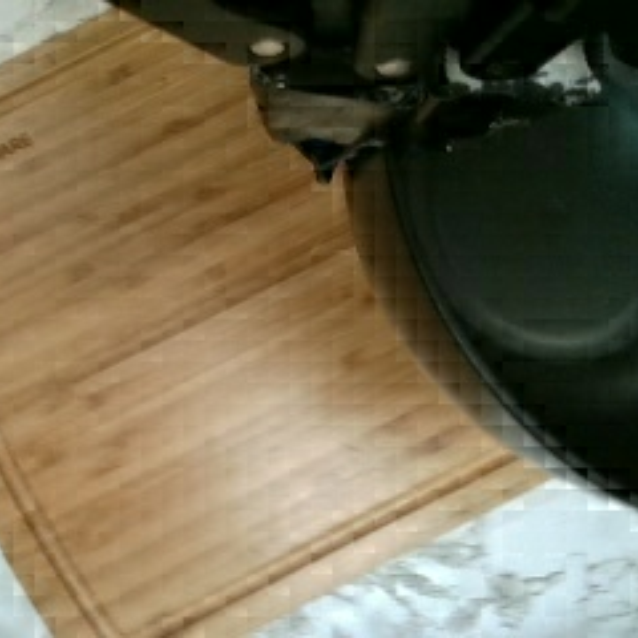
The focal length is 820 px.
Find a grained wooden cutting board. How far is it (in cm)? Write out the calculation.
Pixel: (216, 447)
Endpoints: (32, 51), (313, 594)
Size in pixels = sqrt((313 - 32)^2 + (594 - 51)^2) = 611 px
Physical size ≈ 29.2 cm
Distance = focal length * physical size / size in pixels = 820 * 29.2 / 611 = 39.2 cm
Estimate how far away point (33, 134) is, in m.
0.400
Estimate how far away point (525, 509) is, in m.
0.388
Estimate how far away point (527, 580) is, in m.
0.387
